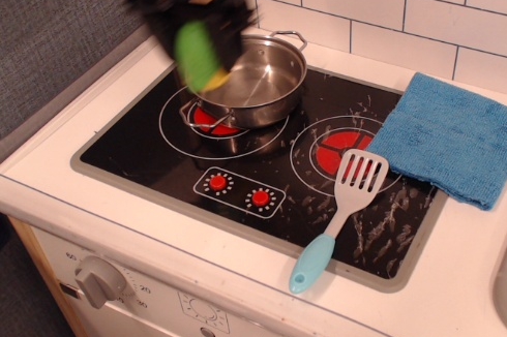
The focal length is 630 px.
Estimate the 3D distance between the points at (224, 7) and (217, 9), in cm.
0.5
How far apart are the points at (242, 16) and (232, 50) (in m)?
0.030
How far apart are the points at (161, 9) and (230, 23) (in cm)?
5.3
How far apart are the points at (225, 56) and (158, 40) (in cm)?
5.3
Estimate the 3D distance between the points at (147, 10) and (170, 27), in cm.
2.5
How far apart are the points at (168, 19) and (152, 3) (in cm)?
1.7
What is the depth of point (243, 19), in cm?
41.4
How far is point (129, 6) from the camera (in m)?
0.445
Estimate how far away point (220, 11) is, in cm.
41.2
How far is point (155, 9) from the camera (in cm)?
43.0
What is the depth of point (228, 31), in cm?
42.0
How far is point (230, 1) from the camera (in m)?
0.415
